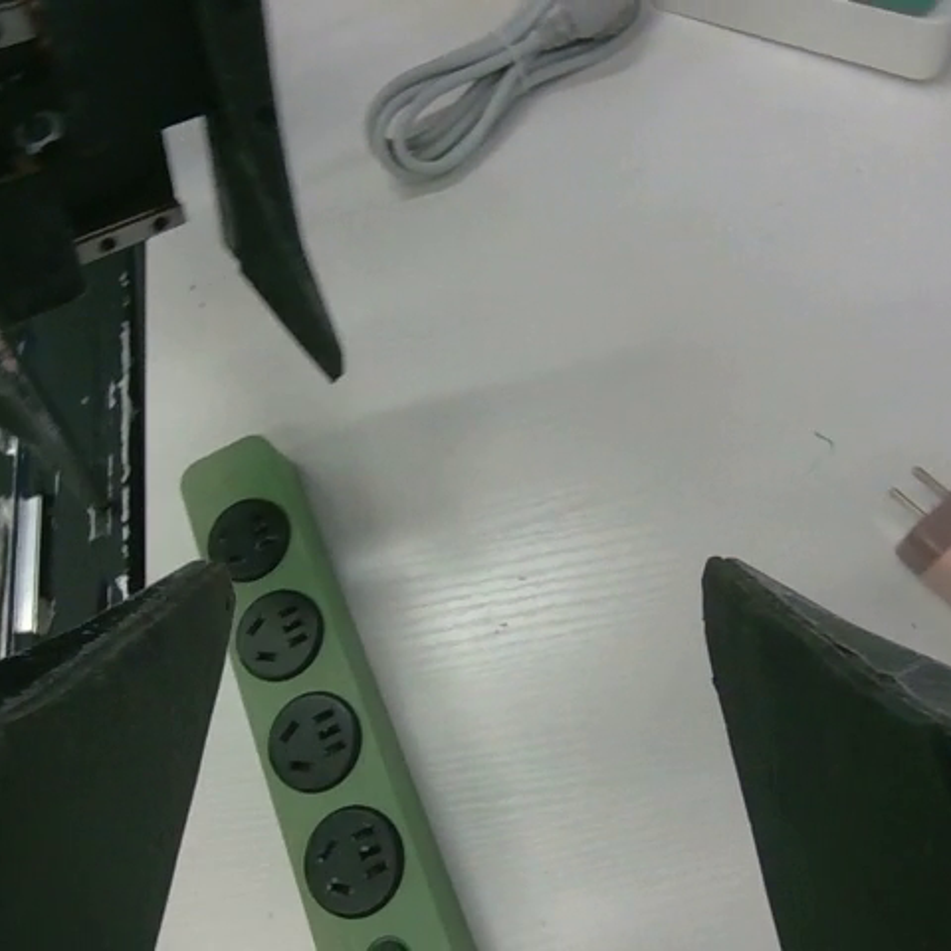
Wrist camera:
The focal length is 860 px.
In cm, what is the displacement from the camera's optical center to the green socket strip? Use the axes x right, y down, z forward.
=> (-3.1, 14.3, 29.2)
